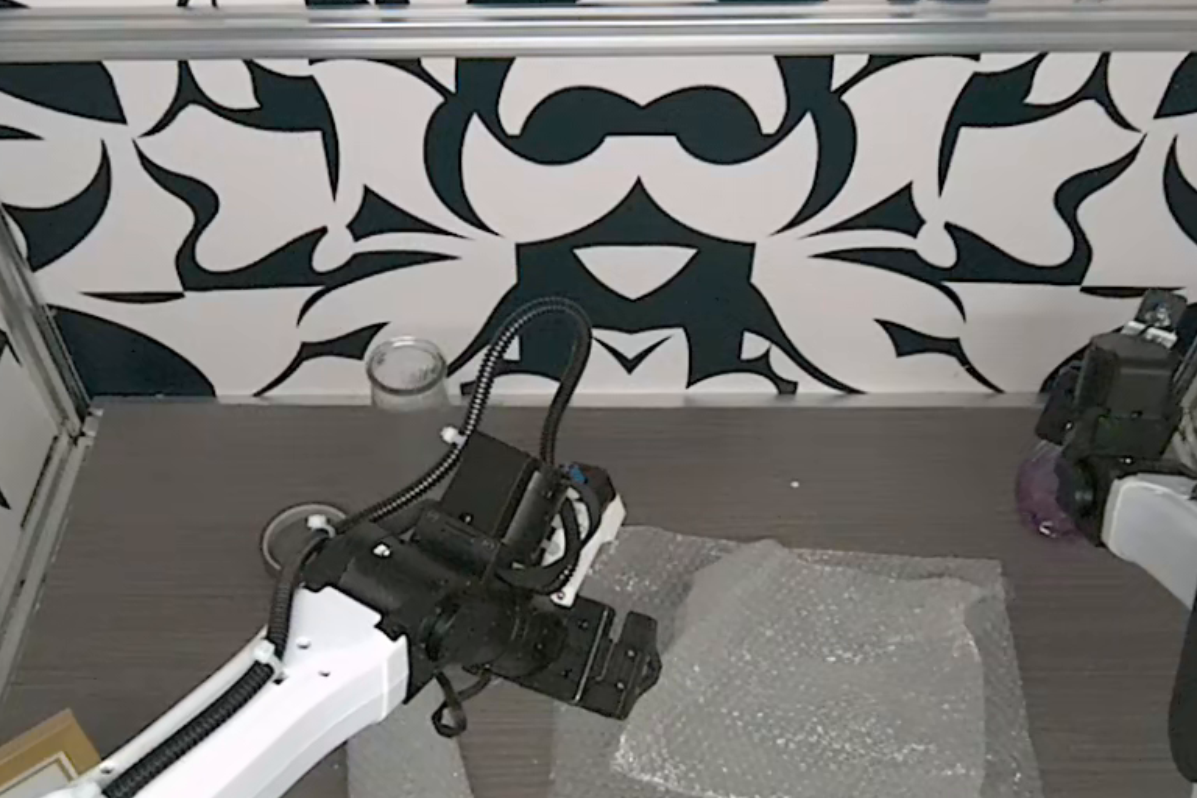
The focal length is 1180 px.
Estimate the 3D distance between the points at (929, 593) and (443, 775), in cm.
45.7
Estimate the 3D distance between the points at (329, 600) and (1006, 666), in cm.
65.7
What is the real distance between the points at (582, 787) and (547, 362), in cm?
48.1
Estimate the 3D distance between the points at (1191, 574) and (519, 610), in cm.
40.0
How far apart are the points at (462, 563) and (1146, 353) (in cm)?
53.7
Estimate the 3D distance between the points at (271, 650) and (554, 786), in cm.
46.4
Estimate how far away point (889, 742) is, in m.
0.973
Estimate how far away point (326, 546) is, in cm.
60.8
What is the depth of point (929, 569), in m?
1.088
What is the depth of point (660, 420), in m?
1.216
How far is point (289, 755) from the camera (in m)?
0.526
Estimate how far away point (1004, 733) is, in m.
0.978
